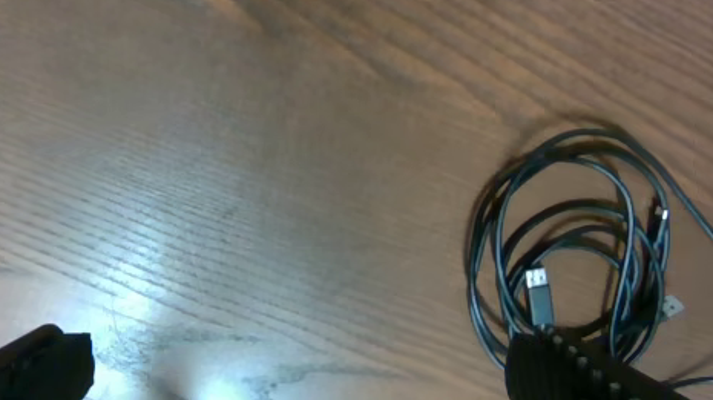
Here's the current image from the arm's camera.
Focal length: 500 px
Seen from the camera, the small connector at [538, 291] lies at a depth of 33 cm.
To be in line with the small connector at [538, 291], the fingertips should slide 16 cm right.
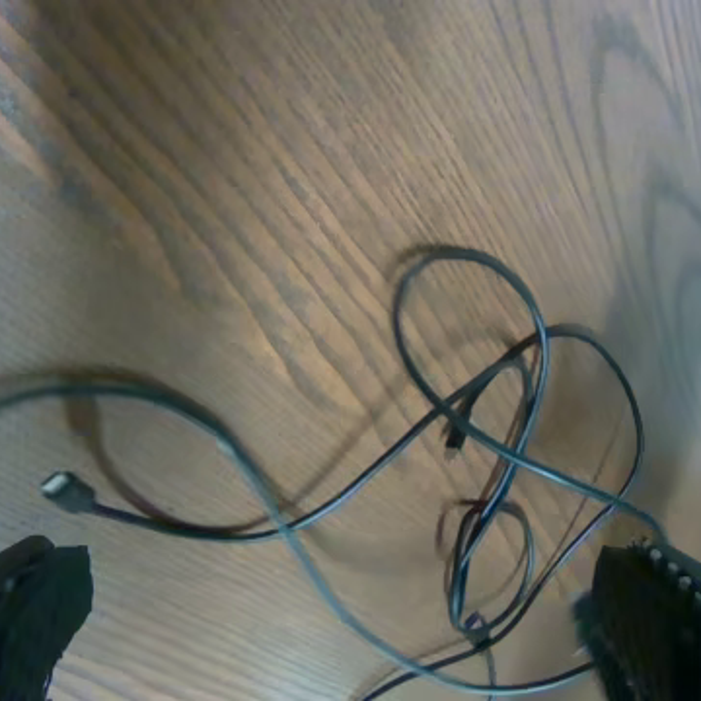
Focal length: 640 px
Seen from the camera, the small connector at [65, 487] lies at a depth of 26 cm.
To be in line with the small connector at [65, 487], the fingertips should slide 11 cm left.
